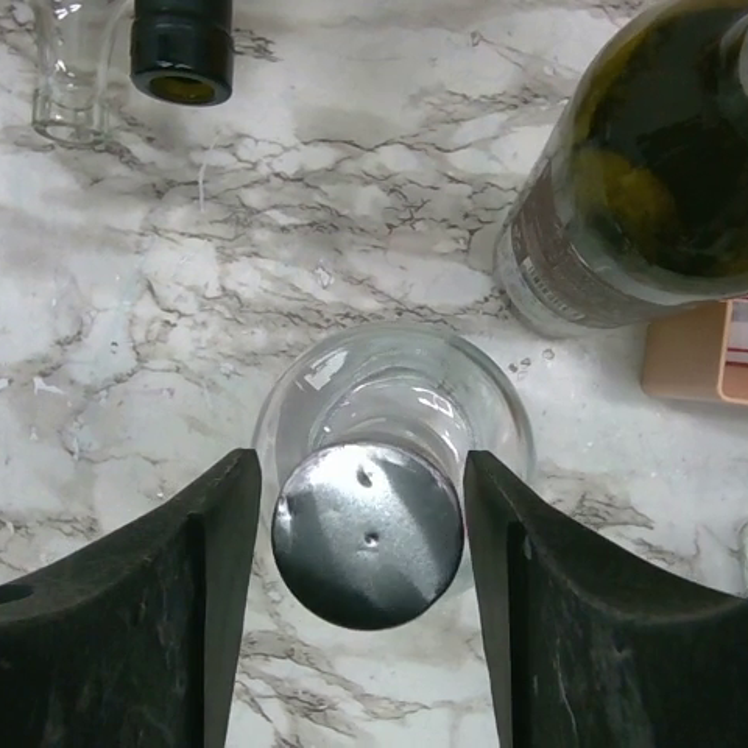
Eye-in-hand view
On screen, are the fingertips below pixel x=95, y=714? no
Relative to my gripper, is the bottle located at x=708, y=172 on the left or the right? right
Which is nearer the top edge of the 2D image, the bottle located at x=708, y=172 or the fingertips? the bottle located at x=708, y=172
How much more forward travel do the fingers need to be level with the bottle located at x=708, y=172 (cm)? 4.0 cm
